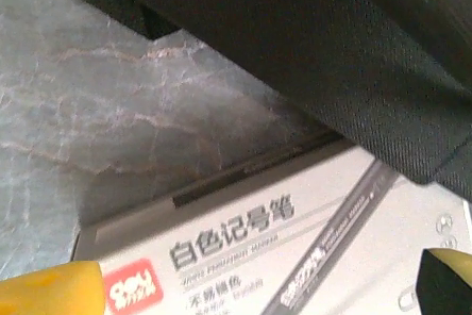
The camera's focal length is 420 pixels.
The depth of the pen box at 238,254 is 5.5 inches.
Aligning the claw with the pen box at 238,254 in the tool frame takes 0.3 inches to the left and 1.2 inches down.
